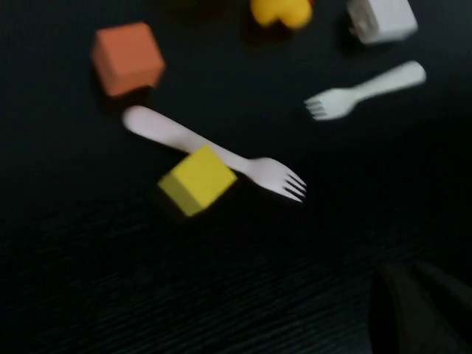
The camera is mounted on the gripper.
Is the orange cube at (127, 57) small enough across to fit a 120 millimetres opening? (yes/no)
yes
